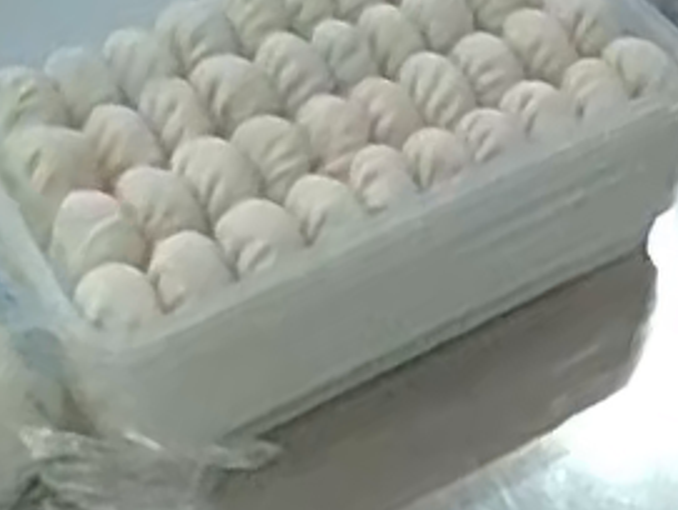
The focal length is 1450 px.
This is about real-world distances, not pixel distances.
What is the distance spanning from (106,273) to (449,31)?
204 millimetres

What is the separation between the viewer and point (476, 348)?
0.684m

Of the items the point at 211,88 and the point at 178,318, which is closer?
the point at 178,318

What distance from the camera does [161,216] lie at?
597mm

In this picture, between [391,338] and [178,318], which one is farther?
[391,338]

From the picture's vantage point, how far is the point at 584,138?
62.1 centimetres

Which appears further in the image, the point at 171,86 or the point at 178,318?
the point at 171,86

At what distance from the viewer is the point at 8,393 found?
57.8 cm

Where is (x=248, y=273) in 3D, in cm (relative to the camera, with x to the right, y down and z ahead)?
(-3.5, 0.7, 58.1)

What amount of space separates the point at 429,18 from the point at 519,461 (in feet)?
0.677

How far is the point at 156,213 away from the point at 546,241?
17.9 cm

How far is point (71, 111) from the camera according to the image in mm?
651

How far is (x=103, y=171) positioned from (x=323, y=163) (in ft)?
0.303

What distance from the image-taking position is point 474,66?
0.651 meters

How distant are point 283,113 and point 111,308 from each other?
141mm

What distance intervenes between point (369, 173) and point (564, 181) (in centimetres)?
9.2

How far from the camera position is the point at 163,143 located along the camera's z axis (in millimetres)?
625

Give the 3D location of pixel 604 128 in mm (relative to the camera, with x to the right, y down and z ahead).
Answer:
(116, -55, 629)

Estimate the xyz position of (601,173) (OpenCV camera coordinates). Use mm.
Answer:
(118, -37, 647)

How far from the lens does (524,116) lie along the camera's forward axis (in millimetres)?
621

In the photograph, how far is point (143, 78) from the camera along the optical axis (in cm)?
64.2
